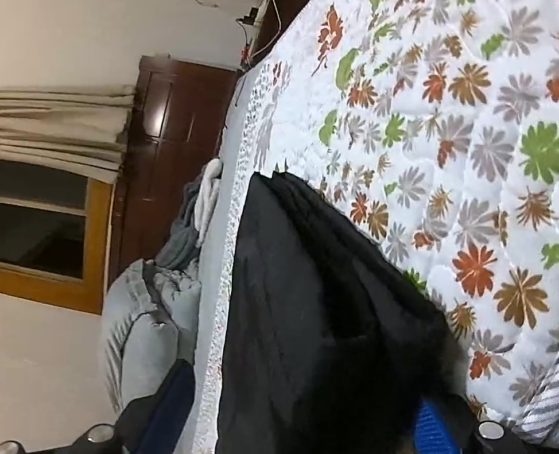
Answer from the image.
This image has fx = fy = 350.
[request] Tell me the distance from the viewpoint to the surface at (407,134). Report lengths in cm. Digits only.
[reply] 11.8
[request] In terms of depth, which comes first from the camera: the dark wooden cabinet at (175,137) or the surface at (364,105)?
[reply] surface at (364,105)
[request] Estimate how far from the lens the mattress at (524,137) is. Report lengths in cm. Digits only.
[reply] 6.9
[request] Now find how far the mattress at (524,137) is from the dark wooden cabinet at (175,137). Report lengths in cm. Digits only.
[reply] 208.5
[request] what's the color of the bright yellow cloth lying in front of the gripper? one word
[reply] black
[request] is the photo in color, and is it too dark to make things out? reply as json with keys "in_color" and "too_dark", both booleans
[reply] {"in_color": true, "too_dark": false}
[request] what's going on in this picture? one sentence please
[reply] a tilted view of a room where a piece of dark fabric lies on a bed with a leaf and flower print, with gripper fingers at the bottom edge and a curtained window off to the left.
